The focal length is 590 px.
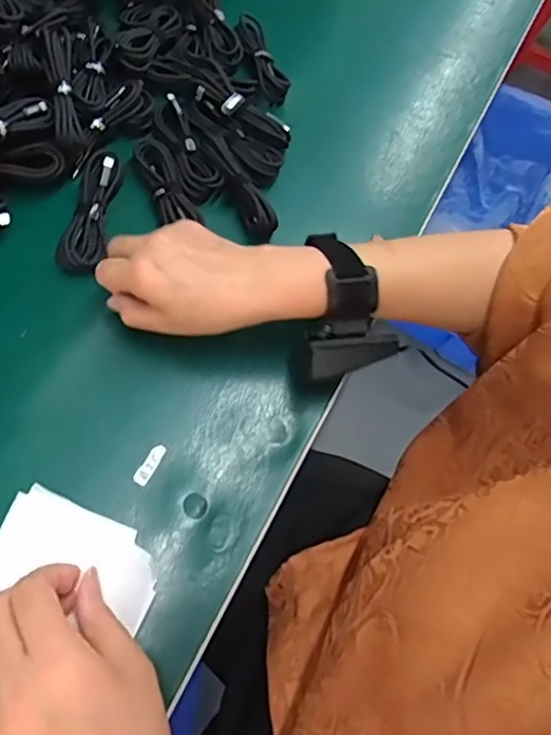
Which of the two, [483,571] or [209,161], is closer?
[483,571]

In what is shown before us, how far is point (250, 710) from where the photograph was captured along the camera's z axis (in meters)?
0.460

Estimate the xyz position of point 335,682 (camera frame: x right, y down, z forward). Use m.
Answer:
(0.024, 0.139, 0.310)

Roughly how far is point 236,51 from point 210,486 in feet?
1.359

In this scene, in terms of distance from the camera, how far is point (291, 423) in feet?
1.457

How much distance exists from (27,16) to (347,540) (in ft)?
1.596

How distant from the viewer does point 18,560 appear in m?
0.369

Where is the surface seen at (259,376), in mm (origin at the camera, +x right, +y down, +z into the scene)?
(-14, 4, 450)

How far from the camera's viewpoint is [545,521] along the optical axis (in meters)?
0.296

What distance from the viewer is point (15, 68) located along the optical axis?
43.5cm

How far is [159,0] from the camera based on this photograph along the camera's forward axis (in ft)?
1.817

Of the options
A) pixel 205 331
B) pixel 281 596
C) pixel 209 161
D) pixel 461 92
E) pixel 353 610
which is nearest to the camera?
pixel 353 610

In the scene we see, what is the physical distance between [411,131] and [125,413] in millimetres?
386

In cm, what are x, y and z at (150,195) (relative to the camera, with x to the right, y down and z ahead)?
(-10.7, -14.6, 47.8)

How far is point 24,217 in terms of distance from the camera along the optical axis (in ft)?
1.482

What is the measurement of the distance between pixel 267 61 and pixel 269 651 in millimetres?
496

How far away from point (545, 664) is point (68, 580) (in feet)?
0.738

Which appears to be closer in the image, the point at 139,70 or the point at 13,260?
the point at 13,260

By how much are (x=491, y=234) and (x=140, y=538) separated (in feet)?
1.025

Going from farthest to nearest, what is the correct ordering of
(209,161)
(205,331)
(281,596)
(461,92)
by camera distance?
(461,92) → (209,161) → (281,596) → (205,331)

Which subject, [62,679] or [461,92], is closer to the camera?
[62,679]

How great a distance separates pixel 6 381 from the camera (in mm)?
415

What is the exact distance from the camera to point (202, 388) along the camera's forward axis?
0.443 metres
